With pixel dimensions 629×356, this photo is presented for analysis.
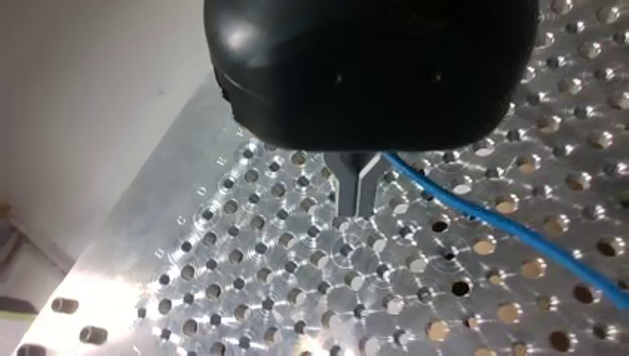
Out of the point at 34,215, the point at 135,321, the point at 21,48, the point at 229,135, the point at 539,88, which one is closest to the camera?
the point at 539,88

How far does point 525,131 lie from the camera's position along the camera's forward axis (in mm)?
198

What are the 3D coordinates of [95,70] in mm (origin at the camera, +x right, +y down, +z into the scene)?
(-726, -394, 1468)

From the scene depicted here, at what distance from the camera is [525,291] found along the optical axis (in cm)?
17.5

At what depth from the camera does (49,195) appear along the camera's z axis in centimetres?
132.8

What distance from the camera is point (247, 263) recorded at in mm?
223

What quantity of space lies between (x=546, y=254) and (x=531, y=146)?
4.8cm

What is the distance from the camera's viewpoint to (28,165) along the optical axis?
1410 mm

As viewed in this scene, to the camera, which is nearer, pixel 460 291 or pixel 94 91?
pixel 460 291

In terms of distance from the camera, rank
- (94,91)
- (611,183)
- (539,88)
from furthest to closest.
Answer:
(94,91)
(539,88)
(611,183)

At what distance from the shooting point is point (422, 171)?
209 millimetres

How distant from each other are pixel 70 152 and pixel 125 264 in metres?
1.298

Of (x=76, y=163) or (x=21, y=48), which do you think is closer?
(x=76, y=163)

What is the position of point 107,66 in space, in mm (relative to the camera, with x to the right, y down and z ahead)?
(-681, -405, 1455)

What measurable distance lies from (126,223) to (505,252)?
202 mm

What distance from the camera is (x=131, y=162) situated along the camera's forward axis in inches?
49.59

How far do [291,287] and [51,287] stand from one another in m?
1.226

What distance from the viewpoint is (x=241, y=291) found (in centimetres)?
21.8

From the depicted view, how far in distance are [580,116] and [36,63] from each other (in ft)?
6.088

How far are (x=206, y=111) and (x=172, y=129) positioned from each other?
0.025 meters

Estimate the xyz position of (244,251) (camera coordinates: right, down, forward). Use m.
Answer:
(-0.038, 0.030, 0.226)

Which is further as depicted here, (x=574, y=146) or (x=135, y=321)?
(x=135, y=321)

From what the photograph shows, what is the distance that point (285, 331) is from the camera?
0.668 feet
